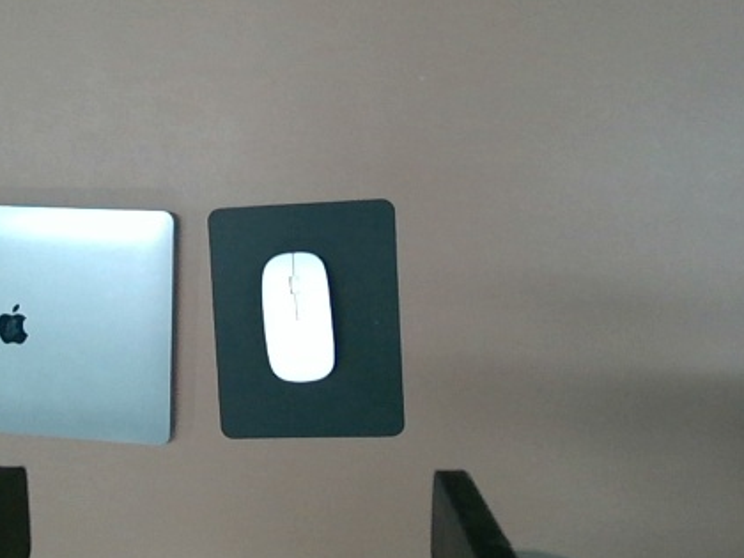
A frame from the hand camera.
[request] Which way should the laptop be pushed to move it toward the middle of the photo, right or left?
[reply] right
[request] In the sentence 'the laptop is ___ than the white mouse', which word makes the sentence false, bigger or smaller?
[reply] smaller
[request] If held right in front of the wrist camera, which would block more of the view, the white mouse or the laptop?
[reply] the laptop
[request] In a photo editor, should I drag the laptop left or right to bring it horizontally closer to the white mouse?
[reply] right
